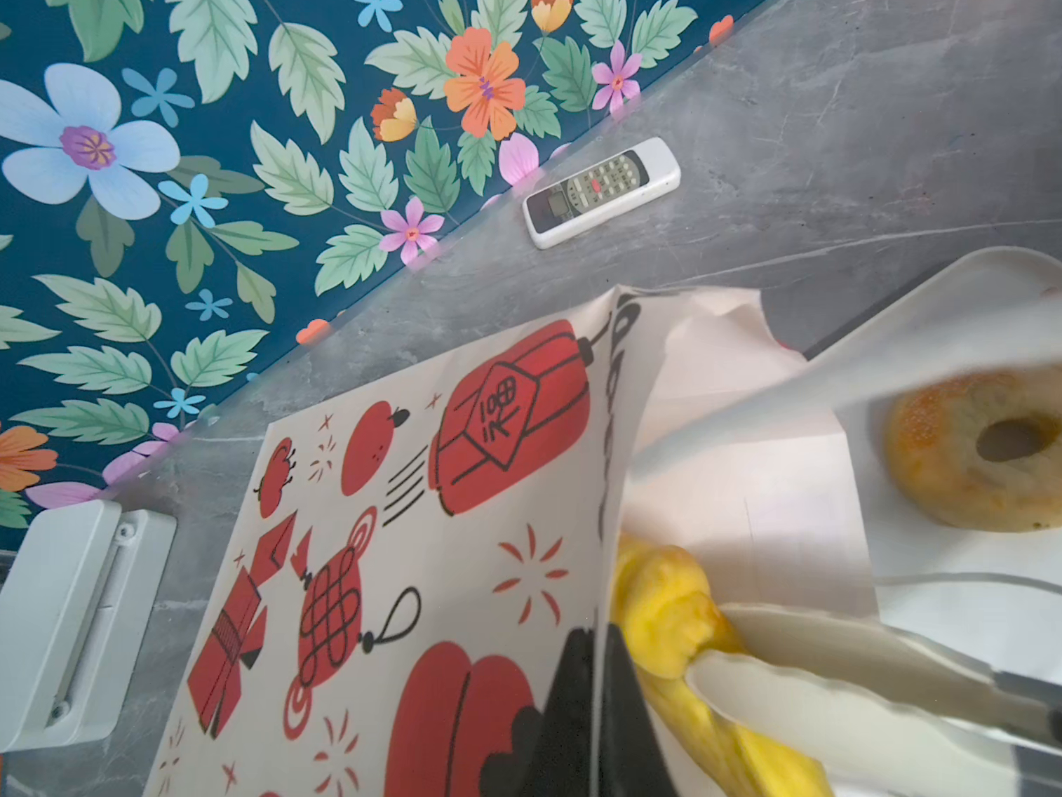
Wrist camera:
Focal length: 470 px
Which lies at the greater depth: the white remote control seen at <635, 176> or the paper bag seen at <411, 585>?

The white remote control.

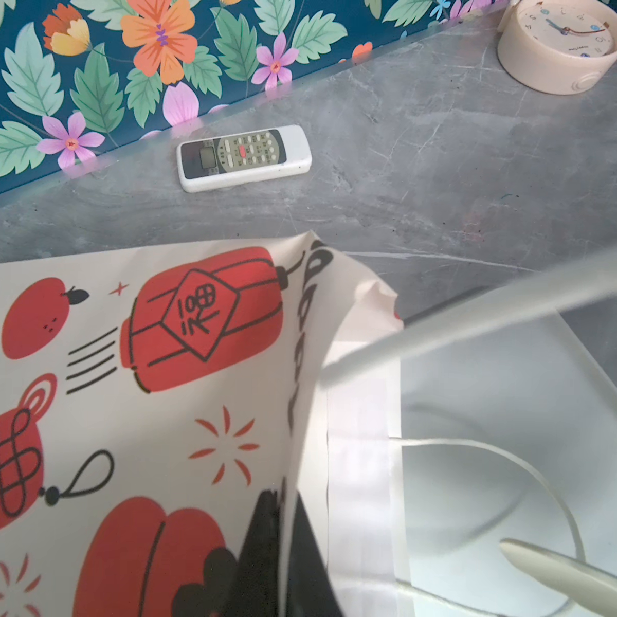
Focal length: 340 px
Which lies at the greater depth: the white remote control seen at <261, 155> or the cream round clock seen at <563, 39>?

The cream round clock.

